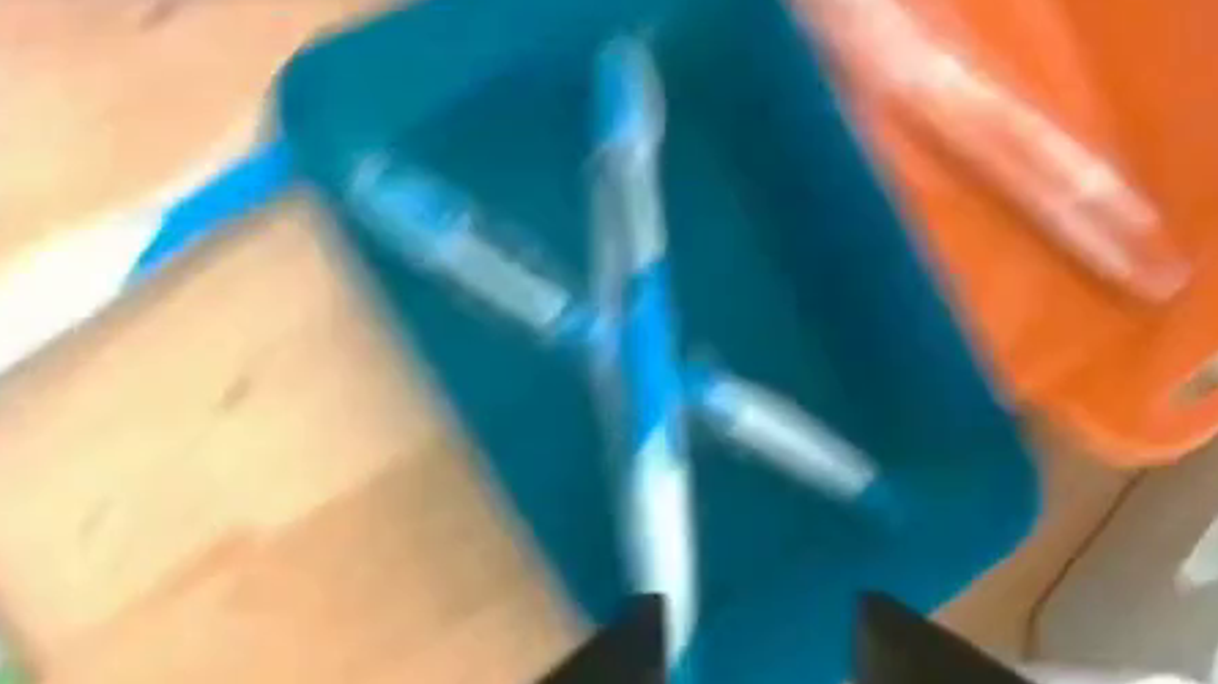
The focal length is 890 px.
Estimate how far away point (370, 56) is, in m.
0.197
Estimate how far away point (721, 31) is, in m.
0.240
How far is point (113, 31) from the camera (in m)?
0.224
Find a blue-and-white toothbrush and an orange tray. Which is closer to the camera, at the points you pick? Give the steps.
Blue-and-white toothbrush: pixel (78, 272), depth ≈ 21.7 cm
Orange tray: pixel (1191, 67), depth ≈ 28.6 cm
Compare the depths: 21.7 < 28.6
Closer to the camera: blue-and-white toothbrush
